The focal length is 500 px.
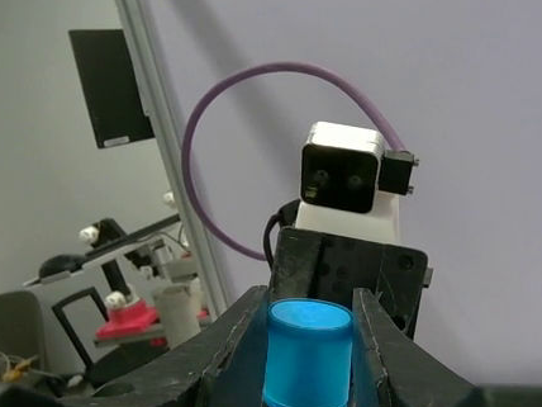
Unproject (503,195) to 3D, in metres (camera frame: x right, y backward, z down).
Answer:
(0.348, -0.712, -0.012)

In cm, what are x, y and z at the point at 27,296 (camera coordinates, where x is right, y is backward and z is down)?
(-134.7, -289.0, 51.8)

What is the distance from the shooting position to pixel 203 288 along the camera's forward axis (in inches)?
34.47

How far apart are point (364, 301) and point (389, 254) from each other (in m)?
0.117

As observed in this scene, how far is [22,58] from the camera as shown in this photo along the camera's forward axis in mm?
2566

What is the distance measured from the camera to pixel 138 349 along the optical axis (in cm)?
188.6

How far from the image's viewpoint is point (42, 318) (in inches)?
112.72

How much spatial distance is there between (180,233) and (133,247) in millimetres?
132

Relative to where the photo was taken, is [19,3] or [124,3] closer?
[124,3]

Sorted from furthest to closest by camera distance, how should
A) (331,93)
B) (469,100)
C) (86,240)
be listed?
(86,240), (331,93), (469,100)

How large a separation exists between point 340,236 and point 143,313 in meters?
1.480

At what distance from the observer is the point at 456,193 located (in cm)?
73.0

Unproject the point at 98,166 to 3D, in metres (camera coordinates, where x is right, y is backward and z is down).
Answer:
(-0.840, -2.564, -0.176)

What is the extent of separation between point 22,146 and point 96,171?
0.427 metres

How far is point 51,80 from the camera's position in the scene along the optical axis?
2.541 m

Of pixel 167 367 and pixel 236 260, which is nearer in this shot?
pixel 167 367

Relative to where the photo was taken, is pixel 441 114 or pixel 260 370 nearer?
pixel 260 370

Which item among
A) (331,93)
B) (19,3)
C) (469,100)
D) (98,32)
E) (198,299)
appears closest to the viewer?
(469,100)

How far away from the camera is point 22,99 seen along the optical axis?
261.6 cm

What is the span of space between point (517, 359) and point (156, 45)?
0.765 meters

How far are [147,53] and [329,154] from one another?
63.6cm

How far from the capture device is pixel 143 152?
2473 millimetres

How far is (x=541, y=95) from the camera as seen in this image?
67.1 cm
